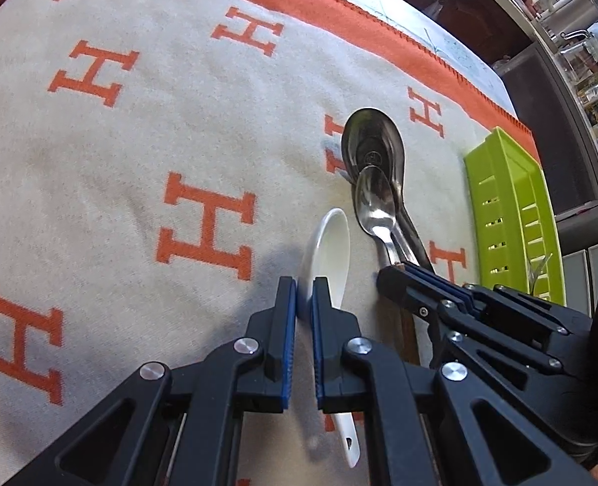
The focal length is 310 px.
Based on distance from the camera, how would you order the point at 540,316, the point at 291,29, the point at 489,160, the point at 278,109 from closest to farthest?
the point at 540,316, the point at 278,109, the point at 291,29, the point at 489,160

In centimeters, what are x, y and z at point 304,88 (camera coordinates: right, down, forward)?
(0.3, -10.1, 18.4)

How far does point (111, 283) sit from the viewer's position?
11.3 centimetres

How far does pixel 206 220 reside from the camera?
0.453ft

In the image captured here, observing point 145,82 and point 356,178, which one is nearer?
point 145,82

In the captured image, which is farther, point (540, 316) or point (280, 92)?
point (280, 92)

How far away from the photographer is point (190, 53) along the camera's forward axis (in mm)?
152

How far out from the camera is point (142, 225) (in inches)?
4.89

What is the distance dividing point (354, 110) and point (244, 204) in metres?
0.111

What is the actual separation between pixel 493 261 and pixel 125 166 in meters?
0.257

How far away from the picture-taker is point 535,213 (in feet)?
0.858

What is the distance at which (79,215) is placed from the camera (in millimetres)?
111

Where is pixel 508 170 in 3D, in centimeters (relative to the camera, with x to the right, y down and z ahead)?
(17.0, -5.3, 20.3)

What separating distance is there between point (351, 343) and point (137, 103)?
148mm

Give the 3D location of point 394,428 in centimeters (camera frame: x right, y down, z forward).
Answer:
(1.9, 3.9, 5.3)

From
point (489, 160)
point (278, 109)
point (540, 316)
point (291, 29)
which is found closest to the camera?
point (540, 316)

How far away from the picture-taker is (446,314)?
0.416ft

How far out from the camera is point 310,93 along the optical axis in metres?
0.185

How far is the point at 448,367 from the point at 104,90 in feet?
0.615

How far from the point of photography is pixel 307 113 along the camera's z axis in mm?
179

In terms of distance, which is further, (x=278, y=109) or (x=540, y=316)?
(x=278, y=109)

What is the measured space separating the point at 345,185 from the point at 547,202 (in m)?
0.250

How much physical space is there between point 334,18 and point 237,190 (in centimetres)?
19.8
